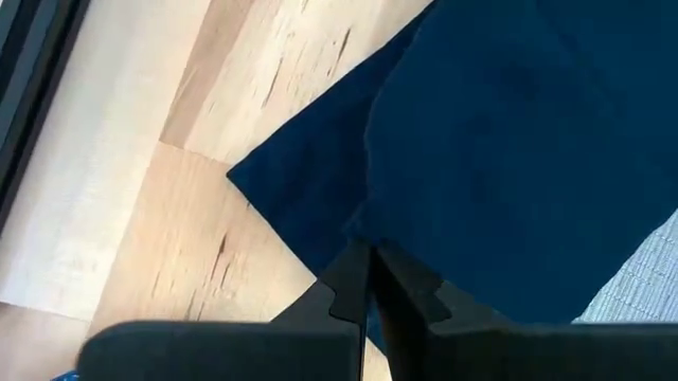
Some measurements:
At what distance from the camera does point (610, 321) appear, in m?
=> 0.246 m
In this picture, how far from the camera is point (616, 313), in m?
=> 0.247 m
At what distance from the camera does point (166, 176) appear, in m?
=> 0.184 m
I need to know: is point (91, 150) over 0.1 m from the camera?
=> yes
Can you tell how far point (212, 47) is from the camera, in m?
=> 0.187 m
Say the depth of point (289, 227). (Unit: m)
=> 0.195 m
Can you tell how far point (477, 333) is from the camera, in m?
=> 0.044 m
